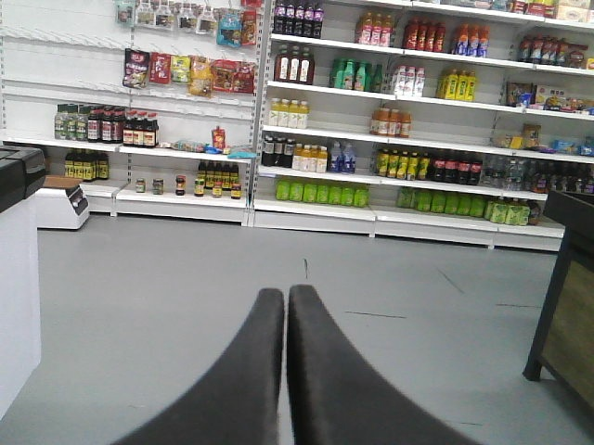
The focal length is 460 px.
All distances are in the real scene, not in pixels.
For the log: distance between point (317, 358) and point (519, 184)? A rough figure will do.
Roughly 368 cm.
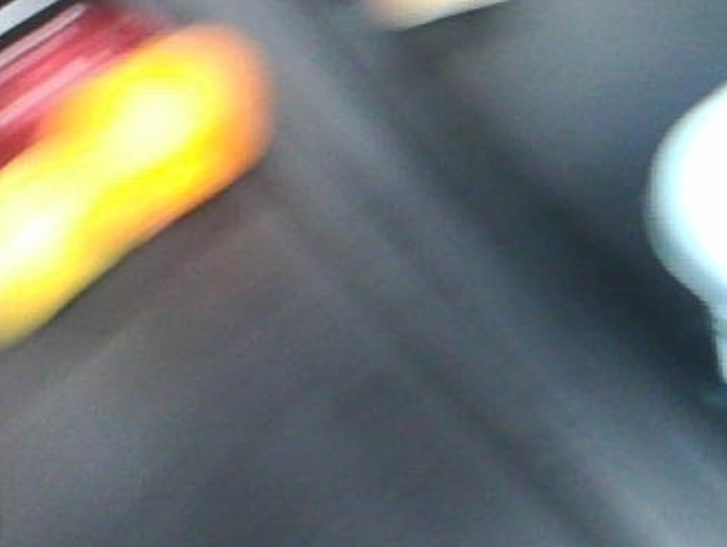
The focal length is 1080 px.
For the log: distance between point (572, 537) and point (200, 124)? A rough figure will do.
Roughly 31 cm.
